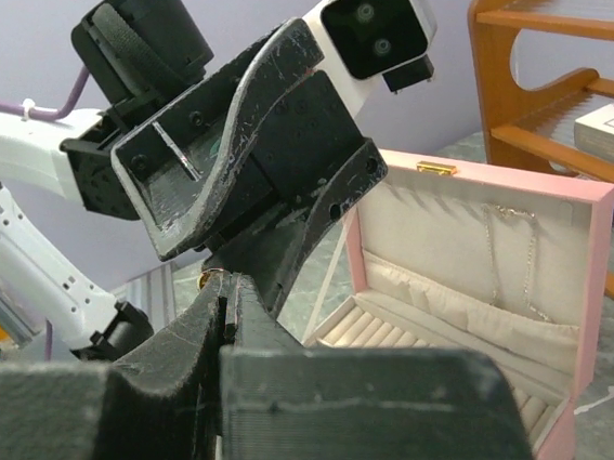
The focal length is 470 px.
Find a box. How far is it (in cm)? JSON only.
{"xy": [452, 223], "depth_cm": 40.3}
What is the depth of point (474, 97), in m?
0.842
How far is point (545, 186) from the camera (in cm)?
31.4
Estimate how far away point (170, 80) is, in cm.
26.4
